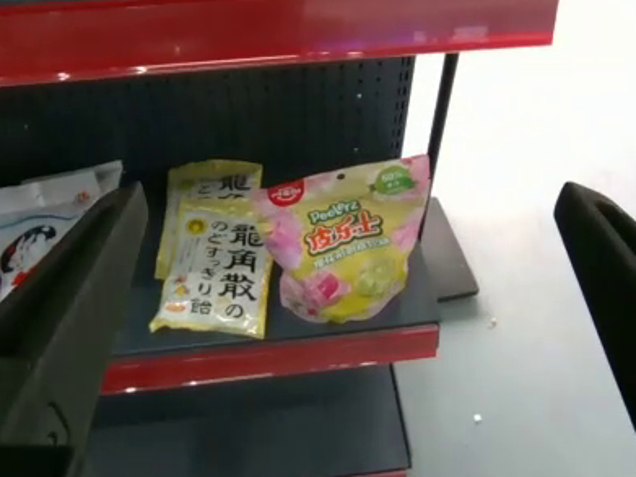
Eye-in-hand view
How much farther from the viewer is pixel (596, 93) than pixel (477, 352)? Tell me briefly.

Something like 46.1 centimetres.

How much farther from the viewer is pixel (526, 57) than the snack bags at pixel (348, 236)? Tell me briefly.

Something like 116.6 centimetres.

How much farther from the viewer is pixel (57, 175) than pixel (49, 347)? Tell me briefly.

Something like 63.4 centimetres.

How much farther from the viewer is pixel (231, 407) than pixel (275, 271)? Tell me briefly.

Something like 31.1 centimetres.

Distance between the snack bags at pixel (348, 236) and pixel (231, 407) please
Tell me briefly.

Best guess: 56.0 centimetres.

